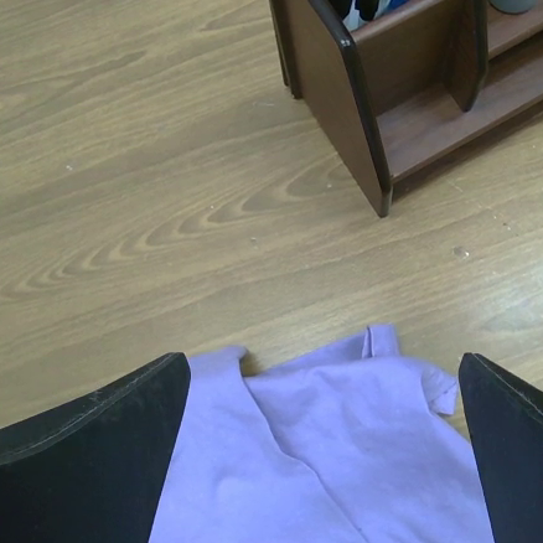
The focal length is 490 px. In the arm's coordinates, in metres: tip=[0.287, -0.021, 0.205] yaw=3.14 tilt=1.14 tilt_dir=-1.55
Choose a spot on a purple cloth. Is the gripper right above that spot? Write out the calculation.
Purple cloth: at (319, 477)
Where the gripper would land: (347, 400)
Error right in the image ≈ -0.020 m
Error up in the image ≈ -0.047 m
Image right, in the arm's axes = (cos(yaw), sin(yaw)) = (cos(3.14), sin(3.14)) = (-1.000, 0.002)
Image up, in the arm's axes = (-sin(yaw), cos(yaw)) = (-0.002, -1.000)
Move = error right · image right + error up · image up = -0.020 · (-1.000, 0.002) + (-0.047) · (-0.002, -1.000) = (0.020, 0.047) m
Goal = tip + move = (0.287, -0.021) + (0.020, 0.047) = (0.307, 0.026) m
Length of the move = √(0.020² + 0.047²) = 0.051 m
Lined up (within 0.02 m)? 0.051 ≥ 0.02, so no
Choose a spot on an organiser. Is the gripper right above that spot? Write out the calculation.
Organiser: at (407, 87)
Where the gripper would land: (347, 400)
Error right in the image ≈ 0.041 m
Error up in the image ≈ 0.195 m
Image right, in the arm's axes = (cos(yaw), sin(yaw)) = (cos(3.14), sin(3.14)) = (-1.000, 0.002)
Image up, in the arm's axes = (-sin(yaw), cos(yaw)) = (-0.002, -1.000)
Move = error right · image right + error up · image up = 0.041 · (-1.000, 0.002) + 0.195 · (-0.002, -1.000) = (-0.041, -0.195) m
Goal = tip + move = (0.287, -0.021) + (-0.041, -0.195) = (0.246, -0.216) m
Length of the move = √((-0.041)² + (-0.195)²) = 0.199 m
Lined up (within 0.02 m)? 0.199 ≥ 0.02, so no
